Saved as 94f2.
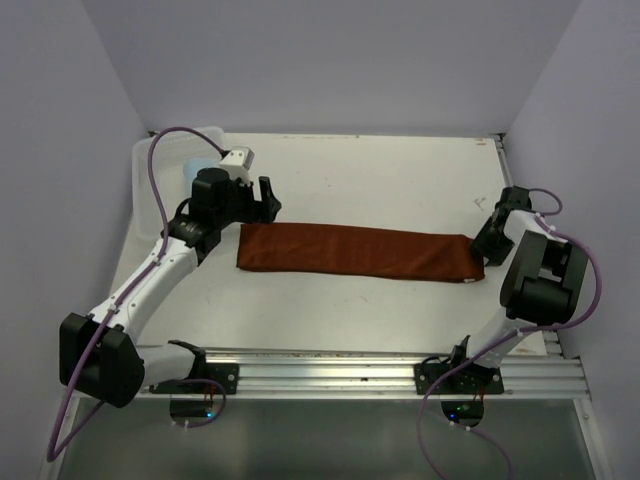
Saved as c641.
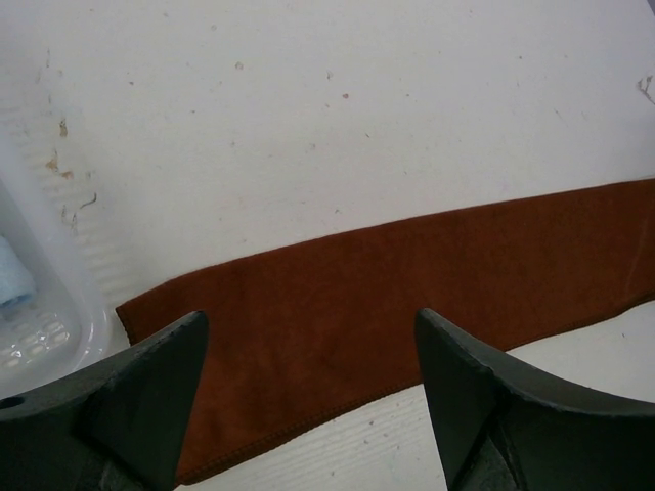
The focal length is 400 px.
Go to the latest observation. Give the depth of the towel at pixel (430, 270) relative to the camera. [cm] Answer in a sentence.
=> The towel at pixel (430, 270) sits about 37.3 centimetres away.
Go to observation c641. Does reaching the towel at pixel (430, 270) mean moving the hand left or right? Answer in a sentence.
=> I'd say right.
